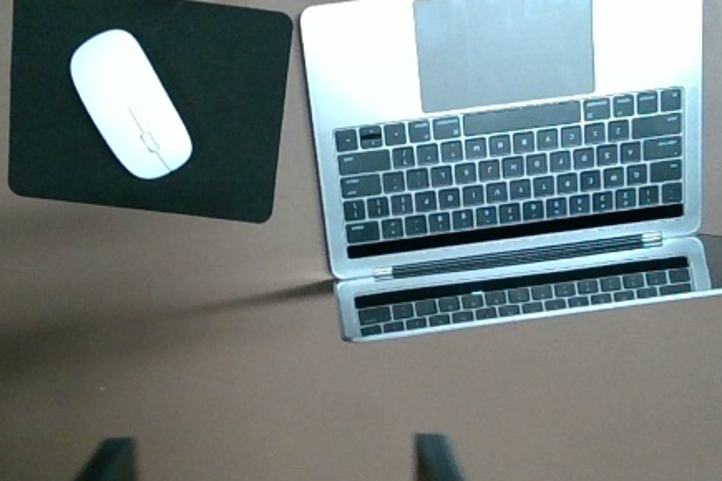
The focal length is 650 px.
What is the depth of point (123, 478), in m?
0.149
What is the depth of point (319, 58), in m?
0.482
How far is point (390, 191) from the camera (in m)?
0.504
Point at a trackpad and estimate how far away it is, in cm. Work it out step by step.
Position in the image: (513, 45)
Endpoints: (418, 56), (591, 36)
Apparent size = √((591 - 418)² + (56 - 36)²) = 174 px
Physical size ≈ 13.3 cm
Depth = focal length × physical size / apparent size = 650 × 13.3 / 174 = 49.7 cm
